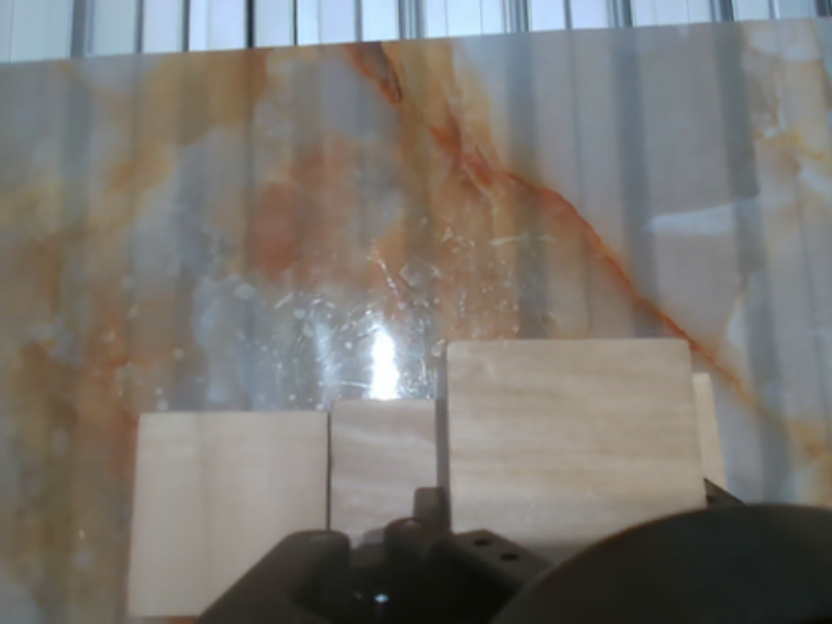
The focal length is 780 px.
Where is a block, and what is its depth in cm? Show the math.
Pixel: (231, 486)
Edges: (134, 514), (324, 514)
Apparent span = 324 - 134 = 190 px
True span ≈ 5.7 cm
Distance = focal length * true span / apparent span = 780 * 5.7 / 190 = 23.4 cm
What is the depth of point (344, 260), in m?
0.31
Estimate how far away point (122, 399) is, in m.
0.30
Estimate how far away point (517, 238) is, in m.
0.32
